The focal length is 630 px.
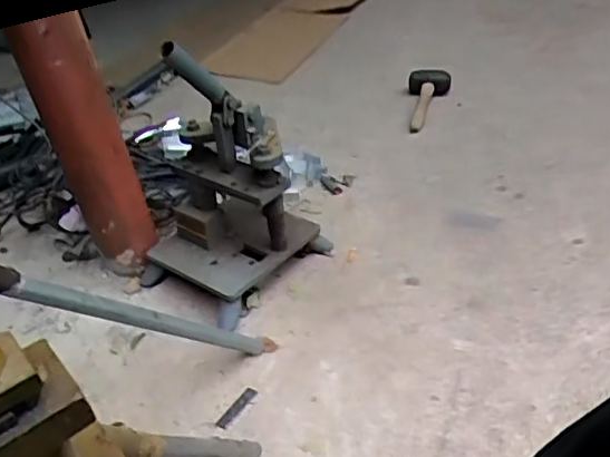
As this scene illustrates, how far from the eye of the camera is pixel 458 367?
902 mm

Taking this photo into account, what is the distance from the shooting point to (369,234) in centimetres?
120.2

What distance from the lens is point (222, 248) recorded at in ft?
3.603

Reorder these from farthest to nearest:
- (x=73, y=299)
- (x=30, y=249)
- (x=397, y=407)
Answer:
(x=30, y=249)
(x=397, y=407)
(x=73, y=299)

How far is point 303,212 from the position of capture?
4.169 feet

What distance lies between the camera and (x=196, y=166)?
1.085 m

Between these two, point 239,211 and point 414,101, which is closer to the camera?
point 239,211

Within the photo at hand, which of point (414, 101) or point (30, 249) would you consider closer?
point (30, 249)

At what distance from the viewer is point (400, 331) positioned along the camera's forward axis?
3.225ft

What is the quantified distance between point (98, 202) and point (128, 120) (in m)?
0.741

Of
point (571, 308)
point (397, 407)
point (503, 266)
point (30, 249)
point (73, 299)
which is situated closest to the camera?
point (73, 299)

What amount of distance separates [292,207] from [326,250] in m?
0.192

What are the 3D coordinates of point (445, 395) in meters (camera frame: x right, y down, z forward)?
(0.197, 0.233, 0.870)

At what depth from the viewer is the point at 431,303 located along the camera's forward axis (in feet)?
3.370

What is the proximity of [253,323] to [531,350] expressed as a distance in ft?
1.431

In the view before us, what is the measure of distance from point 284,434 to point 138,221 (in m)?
0.452

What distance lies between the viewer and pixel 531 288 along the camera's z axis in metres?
1.014

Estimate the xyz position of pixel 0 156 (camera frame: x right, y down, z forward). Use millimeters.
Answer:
(-779, -185, 1665)

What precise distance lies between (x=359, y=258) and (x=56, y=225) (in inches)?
23.63

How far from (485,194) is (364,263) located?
307 mm

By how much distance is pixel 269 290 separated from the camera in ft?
3.594

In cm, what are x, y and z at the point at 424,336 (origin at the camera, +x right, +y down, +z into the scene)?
(18.6, 16.8, 97.2)

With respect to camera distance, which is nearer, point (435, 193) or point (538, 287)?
point (538, 287)
